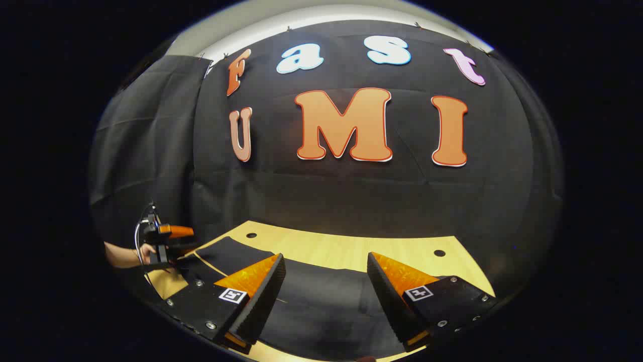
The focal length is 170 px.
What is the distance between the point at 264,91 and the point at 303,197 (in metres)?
0.60

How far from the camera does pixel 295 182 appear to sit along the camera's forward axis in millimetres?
690

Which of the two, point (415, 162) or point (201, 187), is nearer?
point (415, 162)

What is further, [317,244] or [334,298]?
[317,244]

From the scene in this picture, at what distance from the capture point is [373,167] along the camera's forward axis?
569mm

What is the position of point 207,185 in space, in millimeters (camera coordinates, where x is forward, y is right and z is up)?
(787, -697, -1)

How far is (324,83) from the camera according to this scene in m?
0.52

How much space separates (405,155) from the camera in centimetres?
51.9

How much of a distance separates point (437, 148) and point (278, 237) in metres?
0.82

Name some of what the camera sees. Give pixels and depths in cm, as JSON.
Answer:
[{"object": "jeans", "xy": [321, 296], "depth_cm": 33.0}]

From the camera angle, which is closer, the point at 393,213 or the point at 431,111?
the point at 431,111

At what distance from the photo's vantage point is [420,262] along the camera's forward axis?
0.45 meters

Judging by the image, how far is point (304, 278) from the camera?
417 millimetres

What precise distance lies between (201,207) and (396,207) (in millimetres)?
1058

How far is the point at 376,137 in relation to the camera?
526 mm

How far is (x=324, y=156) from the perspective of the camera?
0.61 m

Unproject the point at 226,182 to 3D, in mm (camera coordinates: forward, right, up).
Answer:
(837, -577, 20)

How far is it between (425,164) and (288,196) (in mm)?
607
